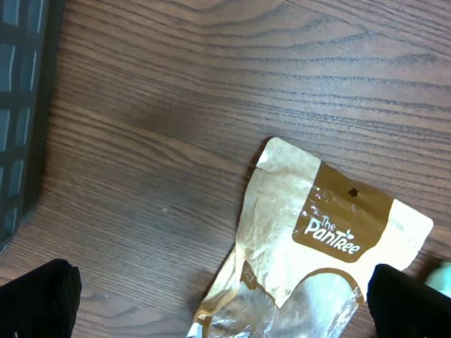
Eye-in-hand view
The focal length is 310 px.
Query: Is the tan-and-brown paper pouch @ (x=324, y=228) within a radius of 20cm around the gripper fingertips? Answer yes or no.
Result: Yes.
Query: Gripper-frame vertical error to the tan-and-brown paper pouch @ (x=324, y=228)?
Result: 6.7cm down.
